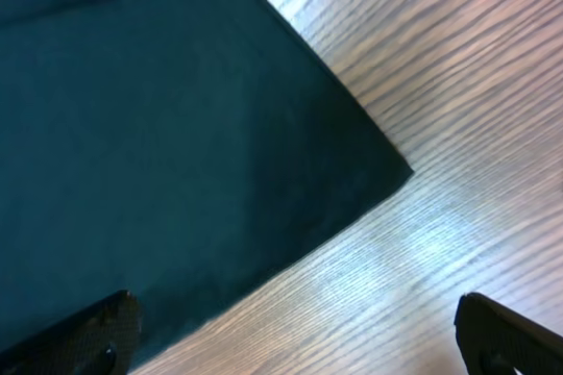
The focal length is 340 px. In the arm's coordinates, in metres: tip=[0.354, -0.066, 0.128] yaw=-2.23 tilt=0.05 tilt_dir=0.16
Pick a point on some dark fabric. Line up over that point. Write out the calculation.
Dark fabric: pixel (178, 152)
Where the gripper would land: (306, 158)
Error right in the picture: about -0.085 m
Error up in the picture: about 0.002 m
Picture right, in the arm's axes = (cos(yaw), sin(yaw)) = (cos(-2.23), sin(-2.23)) = (-0.612, -0.790)
Picture up, in the arm's axes = (-sin(yaw), cos(yaw)) = (0.790, -0.612)
Move = error right * picture right + error up * picture up = -0.085 * (-0.612, -0.790) + 0.002 * (0.790, -0.612) = (0.054, 0.066) m
Goal = tip + move = (0.354, -0.066) + (0.054, 0.066) = (0.408, 0.000) m
Length of the move = sqrt(0.054^2 + 0.066^2) = 0.085 m
Already lined up (within 0.02 m)? 0.085 >= 0.02, so no
